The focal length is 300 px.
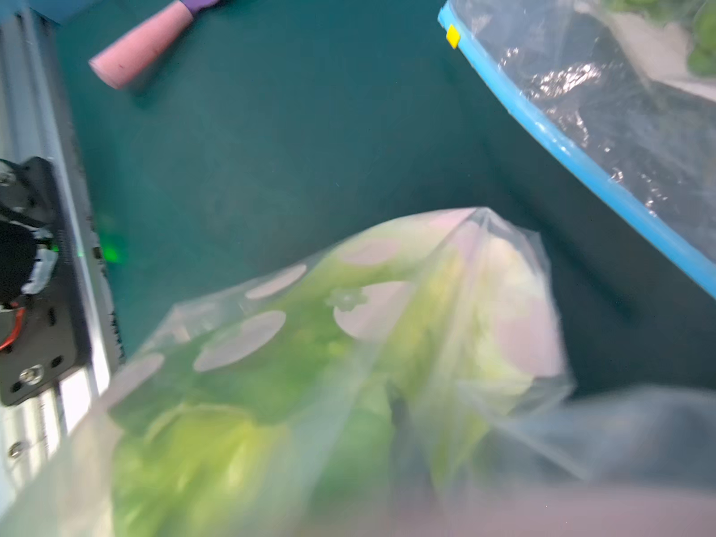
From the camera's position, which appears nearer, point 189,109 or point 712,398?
point 712,398

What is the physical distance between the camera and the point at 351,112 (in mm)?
246

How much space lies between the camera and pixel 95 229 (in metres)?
0.278

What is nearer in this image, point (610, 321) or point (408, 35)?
point (610, 321)

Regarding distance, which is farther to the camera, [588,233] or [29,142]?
[29,142]

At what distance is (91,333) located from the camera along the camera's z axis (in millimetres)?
253

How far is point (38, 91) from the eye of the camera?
32.7 centimetres

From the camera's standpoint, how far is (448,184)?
0.216 m

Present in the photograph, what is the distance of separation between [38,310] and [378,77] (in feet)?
1.048

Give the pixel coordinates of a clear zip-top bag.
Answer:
(639, 139)

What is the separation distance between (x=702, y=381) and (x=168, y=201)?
1.284 ft

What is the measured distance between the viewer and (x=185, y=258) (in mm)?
252

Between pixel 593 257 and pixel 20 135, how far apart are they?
52.4cm

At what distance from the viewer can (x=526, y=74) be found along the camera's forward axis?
0.216 metres

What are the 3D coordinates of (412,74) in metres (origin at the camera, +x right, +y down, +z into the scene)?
(0.046, -0.150, 0.240)

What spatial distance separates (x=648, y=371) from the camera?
0.559 ft

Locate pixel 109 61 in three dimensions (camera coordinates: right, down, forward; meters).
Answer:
(-0.229, -0.179, 0.280)

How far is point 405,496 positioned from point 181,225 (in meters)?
0.262
